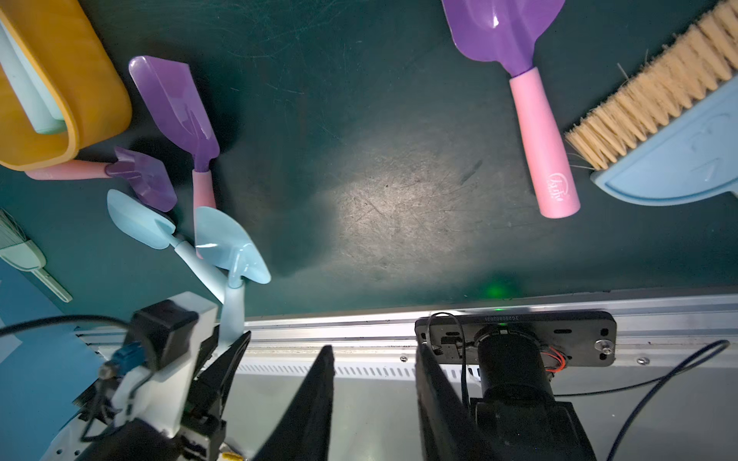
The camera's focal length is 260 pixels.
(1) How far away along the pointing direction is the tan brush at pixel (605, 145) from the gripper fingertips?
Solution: 5.1 inches
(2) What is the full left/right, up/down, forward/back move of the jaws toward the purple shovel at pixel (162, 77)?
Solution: 7.4 inches left, then 3.5 inches up, then 7.7 inches forward
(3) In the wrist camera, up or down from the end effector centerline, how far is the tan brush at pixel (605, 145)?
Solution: 1.9 inches up
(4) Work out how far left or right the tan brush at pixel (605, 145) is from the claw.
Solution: 6.7 inches right
